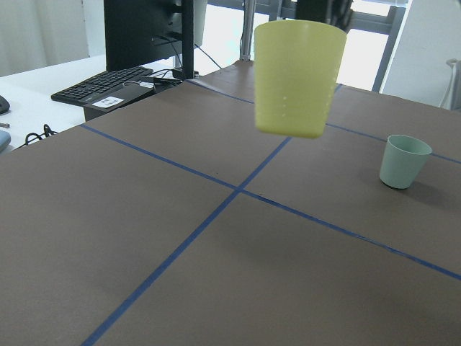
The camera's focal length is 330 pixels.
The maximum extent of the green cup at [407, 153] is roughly 101 mm.
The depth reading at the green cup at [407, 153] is 601 mm.
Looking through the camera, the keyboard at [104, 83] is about 1103 mm away.
